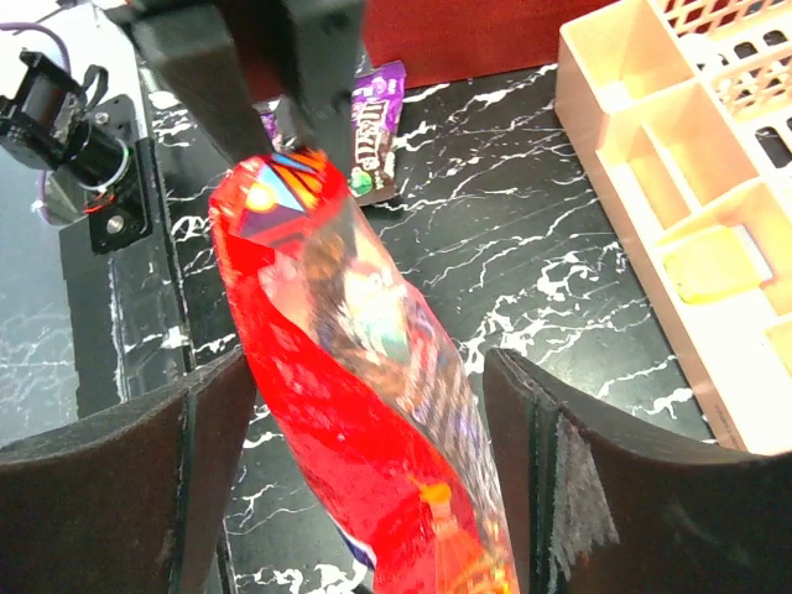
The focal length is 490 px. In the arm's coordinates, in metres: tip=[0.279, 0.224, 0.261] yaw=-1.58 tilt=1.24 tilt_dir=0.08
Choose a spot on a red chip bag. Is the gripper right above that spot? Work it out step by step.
Red chip bag: at (359, 371)
Going straight down, the gripper lands at: (370, 356)
Error right in the image ≈ 0.001 m
Error up in the image ≈ -0.008 m
Image right, in the arm's axes = (cos(yaw), sin(yaw)) = (cos(-1.58), sin(-1.58)) = (-0.009, -1.000)
Image up, in the arm's axes = (-sin(yaw), cos(yaw)) = (1.000, -0.009)
Move = error right × image right + error up × image up = 0.001 × (-0.009, -1.000) + (-0.008) × (1.000, -0.009) = (-0.008, -0.001) m
New position = tip + move = (0.279, 0.224) + (-0.008, -0.001) = (0.271, 0.223) m
Length of the move = √((-0.008)² + (-0.001)²) = 0.008 m
Lined up (within 0.02 m)? 0.008 < 0.02, so yes
